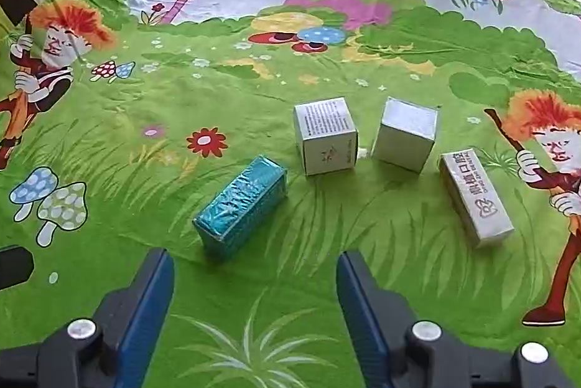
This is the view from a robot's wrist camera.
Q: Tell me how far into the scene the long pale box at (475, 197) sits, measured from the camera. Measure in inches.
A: Approximately 9.7 inches.
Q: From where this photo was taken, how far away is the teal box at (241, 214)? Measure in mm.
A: Somewhere near 245 millimetres.
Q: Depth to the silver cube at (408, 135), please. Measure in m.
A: 0.265 metres or so.
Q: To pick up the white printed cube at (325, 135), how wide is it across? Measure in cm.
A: 4.3 centimetres or so.
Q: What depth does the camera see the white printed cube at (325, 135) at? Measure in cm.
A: Looks like 26.9 centimetres.
